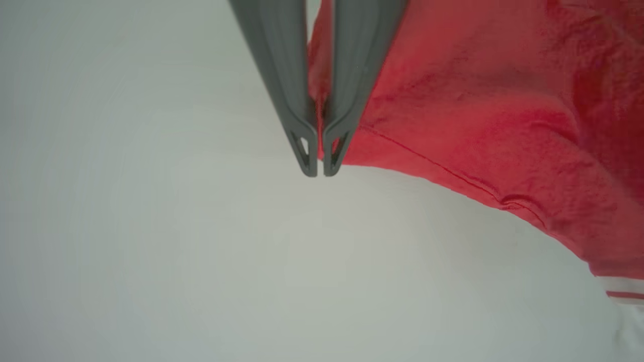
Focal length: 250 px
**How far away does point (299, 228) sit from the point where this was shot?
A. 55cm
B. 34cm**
B

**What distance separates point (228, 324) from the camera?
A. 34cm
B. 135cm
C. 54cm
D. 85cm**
A

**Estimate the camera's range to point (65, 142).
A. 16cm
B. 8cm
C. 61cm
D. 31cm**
D

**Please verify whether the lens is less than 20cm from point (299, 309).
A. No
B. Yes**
A

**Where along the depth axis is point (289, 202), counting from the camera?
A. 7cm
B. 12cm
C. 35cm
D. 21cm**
C

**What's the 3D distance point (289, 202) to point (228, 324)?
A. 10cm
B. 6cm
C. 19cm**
C

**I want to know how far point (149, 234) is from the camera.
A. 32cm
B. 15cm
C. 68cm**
A

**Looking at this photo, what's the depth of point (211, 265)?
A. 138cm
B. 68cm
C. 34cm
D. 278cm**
C

